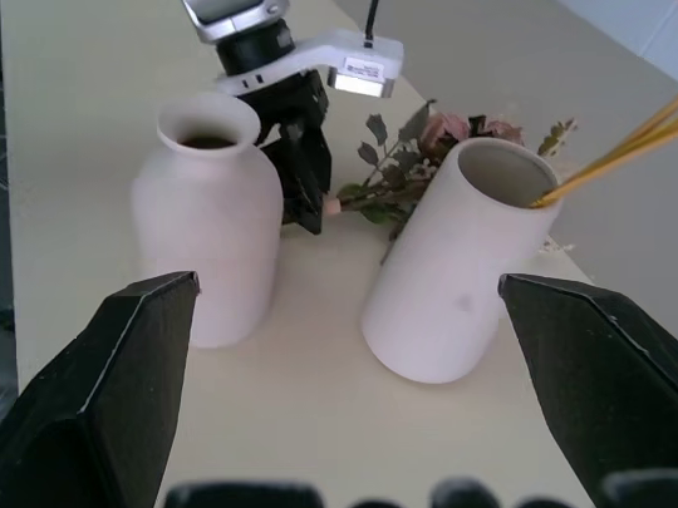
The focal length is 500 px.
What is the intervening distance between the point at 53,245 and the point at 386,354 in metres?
0.229

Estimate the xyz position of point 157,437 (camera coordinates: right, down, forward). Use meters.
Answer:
(-0.028, 0.028, 0.076)

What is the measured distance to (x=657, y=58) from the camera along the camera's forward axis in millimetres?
660

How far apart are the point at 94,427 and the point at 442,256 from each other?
211mm

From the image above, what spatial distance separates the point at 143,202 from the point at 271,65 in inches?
4.55

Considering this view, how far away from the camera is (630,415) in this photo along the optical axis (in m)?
0.069

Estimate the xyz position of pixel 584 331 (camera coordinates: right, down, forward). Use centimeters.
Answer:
(3.7, 1.2, 7.8)

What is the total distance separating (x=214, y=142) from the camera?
243mm

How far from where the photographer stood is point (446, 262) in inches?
9.91

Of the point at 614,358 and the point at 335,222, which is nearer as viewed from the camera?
the point at 614,358

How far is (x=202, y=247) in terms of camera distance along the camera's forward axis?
23.6 centimetres

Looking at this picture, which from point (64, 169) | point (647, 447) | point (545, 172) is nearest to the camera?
point (647, 447)

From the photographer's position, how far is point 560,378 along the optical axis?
0.085 meters

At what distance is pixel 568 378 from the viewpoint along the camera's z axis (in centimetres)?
8.3

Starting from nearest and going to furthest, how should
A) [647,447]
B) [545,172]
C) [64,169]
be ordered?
[647,447]
[545,172]
[64,169]

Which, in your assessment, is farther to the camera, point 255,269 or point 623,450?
point 255,269

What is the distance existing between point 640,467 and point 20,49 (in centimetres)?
56.4

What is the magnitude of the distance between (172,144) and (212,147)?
38 millimetres

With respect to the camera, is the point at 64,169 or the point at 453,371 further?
the point at 64,169

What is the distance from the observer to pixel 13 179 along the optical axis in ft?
1.147

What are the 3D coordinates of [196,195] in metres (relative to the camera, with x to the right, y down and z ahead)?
(-0.064, -0.027, 0.221)

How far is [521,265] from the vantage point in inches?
9.76

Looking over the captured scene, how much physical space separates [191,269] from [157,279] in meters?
0.161
